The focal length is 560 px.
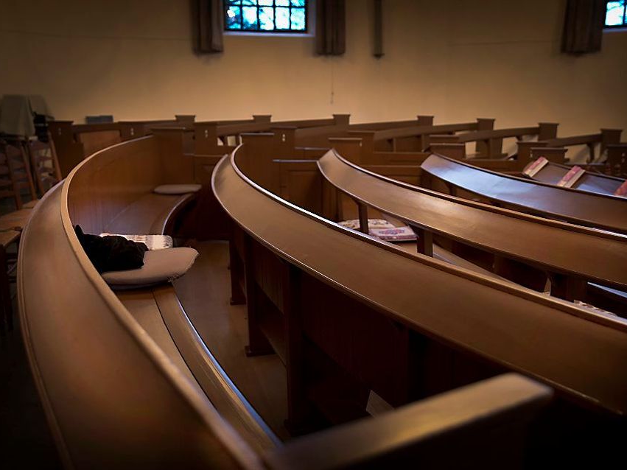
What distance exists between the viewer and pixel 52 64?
9450 mm

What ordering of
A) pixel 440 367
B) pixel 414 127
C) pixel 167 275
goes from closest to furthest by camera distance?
pixel 440 367 → pixel 167 275 → pixel 414 127

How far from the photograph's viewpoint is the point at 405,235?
11.9 ft

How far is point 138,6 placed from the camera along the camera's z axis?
33.2 feet

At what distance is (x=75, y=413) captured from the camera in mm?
945

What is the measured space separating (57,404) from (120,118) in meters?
9.97

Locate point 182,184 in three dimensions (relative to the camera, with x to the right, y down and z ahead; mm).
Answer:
(-1395, -537, 5909)

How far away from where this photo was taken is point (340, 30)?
36.7 ft

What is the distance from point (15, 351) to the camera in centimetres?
319

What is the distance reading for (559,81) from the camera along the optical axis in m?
11.3

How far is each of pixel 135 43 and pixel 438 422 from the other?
10.8 m

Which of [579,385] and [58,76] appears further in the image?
[58,76]

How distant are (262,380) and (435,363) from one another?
5.44 ft

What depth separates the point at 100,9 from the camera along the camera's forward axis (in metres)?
9.79

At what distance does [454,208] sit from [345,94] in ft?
31.6

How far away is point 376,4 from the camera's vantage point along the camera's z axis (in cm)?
1145

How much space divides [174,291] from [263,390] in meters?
0.78

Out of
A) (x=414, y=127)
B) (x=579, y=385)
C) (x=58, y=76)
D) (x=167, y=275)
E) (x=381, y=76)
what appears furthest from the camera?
(x=381, y=76)

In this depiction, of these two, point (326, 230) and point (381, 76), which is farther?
point (381, 76)

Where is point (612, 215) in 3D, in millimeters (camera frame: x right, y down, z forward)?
(1382, -90, 2569)

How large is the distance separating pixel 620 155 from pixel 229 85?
7039 mm

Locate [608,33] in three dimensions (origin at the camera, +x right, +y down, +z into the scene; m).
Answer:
(5.82, -3.97, 10.95)

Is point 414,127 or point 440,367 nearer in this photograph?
point 440,367
